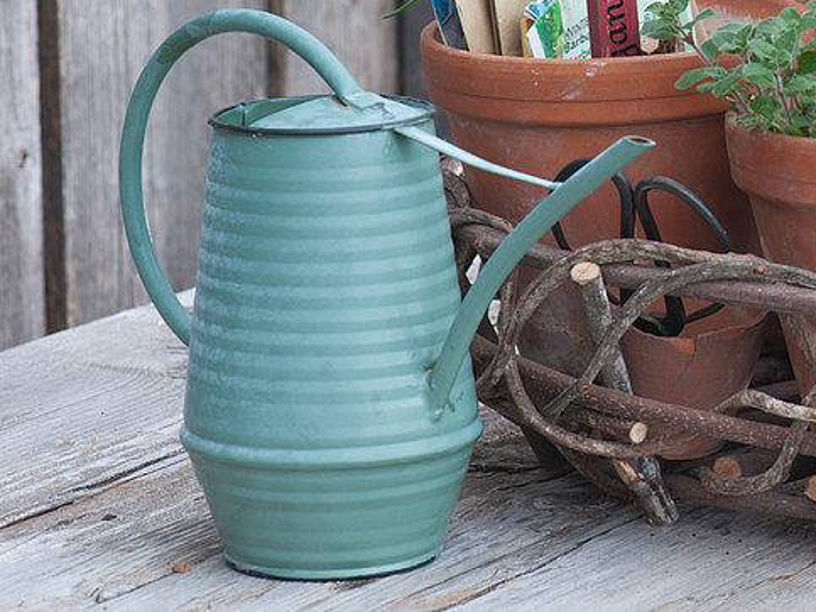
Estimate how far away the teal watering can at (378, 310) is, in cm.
224.0
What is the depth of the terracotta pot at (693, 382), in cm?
230.3
